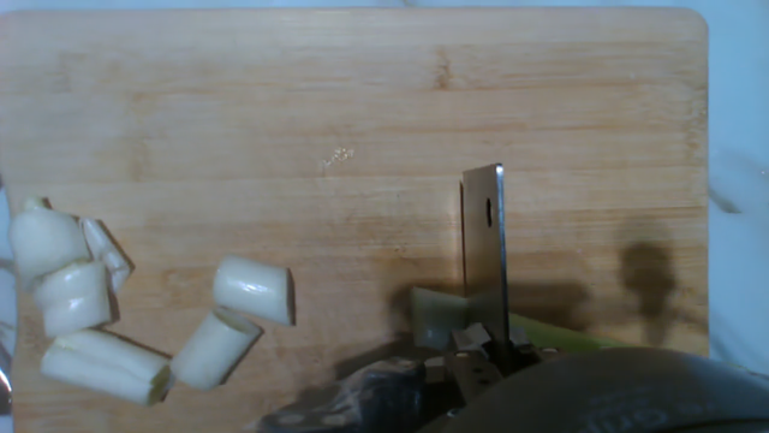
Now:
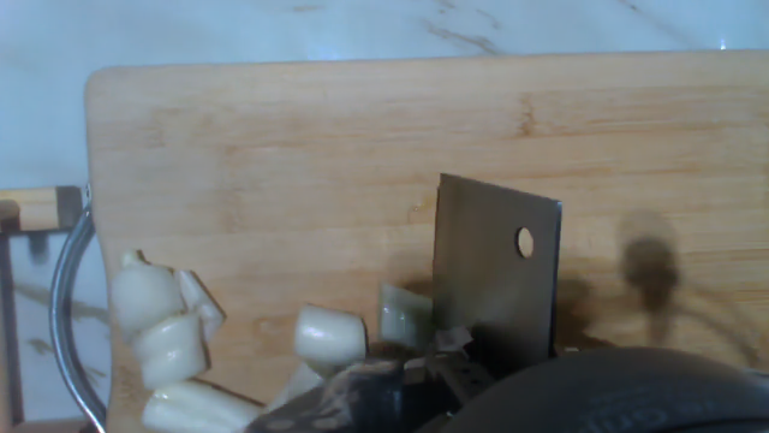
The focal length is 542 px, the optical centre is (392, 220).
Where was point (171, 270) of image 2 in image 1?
[75, 217]
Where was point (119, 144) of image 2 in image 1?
[24, 89]
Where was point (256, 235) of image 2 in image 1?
[165, 184]
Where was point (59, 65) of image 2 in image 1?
out of view
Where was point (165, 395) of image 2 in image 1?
[65, 343]
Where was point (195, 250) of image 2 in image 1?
[101, 199]
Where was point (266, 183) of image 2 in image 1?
[175, 131]
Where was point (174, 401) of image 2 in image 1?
[76, 349]
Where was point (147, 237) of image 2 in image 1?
[52, 184]
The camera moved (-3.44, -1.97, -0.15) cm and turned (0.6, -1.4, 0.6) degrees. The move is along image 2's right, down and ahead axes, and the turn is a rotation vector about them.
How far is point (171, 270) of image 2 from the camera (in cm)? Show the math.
Same point in image 1: (75, 217)
Lens distortion: small
With the camera's turn undone = (75, 217) rotated by (-0.6, 1.4, -0.6) degrees = (93, 226)
Disparity in x = 93 - 171 = -78 px
Pixels from centre = 93 - 392 = -299 px
Depth = (focal length × move right - pixels from centre × move ahead) / disparity = (542 × (-3.44) - (-299) × (-0.15)) / (-78) = (-1864.48 - 44.85) / (-78) = -1909.33 / (-78) = 24.5 cm
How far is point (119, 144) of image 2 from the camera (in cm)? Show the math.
Same point in image 1: (24, 89)
Lens distortion: small
With the camera's turn undone = (24, 89) rotated by (-0.6, 1.4, -0.6) degrees = (43, 101)
Disparity in x = 43 - 119 = -76 px
Pixels from centre = 43 - 392 = -349 px
Depth = (focal length × move right - pixels from centre × move ahead) / disparity = (542 × (-3.44) - (-349) × (-0.15)) / (-76) = (-1864.48 - 52.35) / (-76) = -1916.83 / (-76) = 25.2 cm
